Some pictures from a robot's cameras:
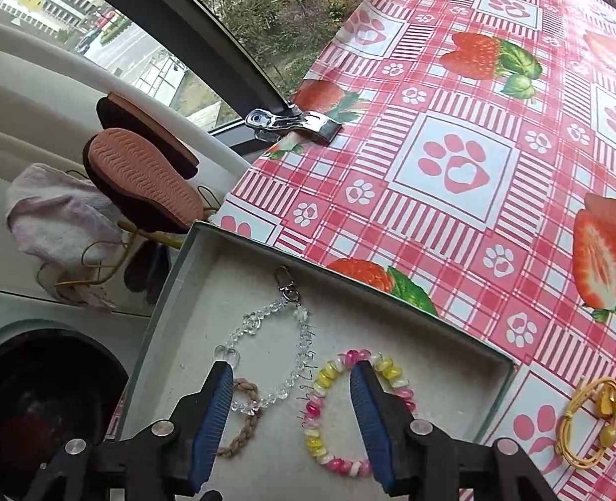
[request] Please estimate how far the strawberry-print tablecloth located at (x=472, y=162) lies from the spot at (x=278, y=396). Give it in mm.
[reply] 196
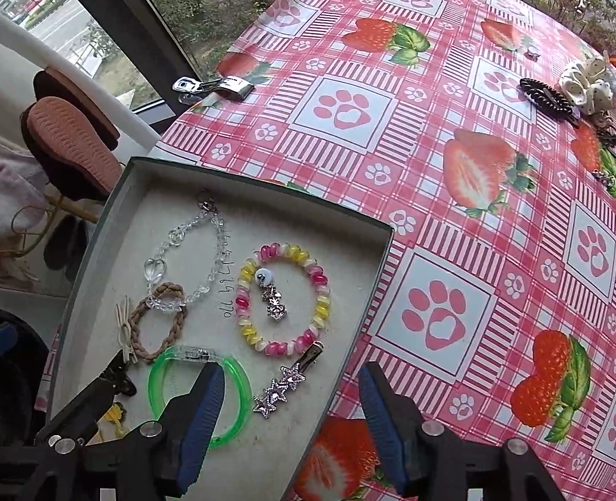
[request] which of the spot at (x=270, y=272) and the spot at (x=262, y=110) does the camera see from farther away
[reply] spot at (x=262, y=110)
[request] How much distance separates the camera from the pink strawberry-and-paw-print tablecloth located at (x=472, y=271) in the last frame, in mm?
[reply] 197
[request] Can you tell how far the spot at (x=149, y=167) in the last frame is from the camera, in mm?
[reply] 224
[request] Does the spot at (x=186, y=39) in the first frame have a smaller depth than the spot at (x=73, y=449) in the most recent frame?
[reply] No.
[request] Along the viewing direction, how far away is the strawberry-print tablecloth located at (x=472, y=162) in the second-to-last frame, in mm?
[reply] 175
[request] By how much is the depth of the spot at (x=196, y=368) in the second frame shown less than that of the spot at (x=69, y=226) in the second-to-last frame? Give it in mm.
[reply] 203
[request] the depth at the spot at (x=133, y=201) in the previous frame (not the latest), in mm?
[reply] 403
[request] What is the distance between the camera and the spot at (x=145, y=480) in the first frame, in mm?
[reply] 47
